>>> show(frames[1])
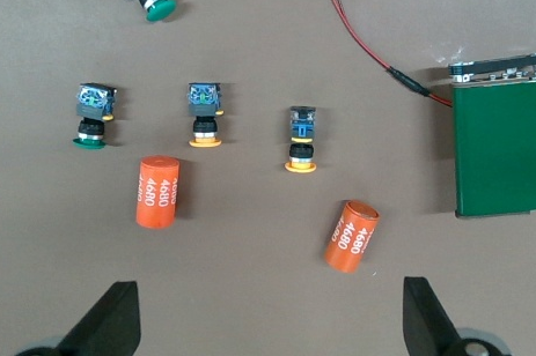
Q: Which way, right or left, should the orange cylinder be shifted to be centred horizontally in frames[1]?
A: left
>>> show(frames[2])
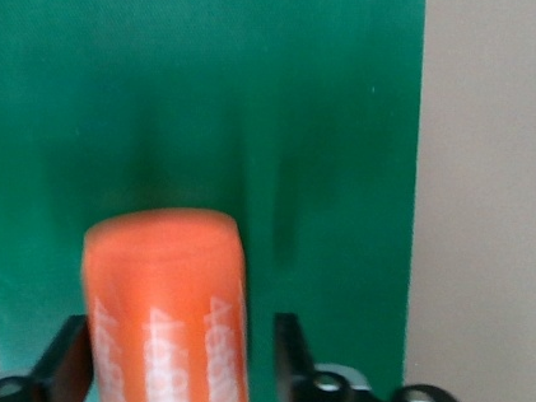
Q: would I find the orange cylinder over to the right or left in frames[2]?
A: left
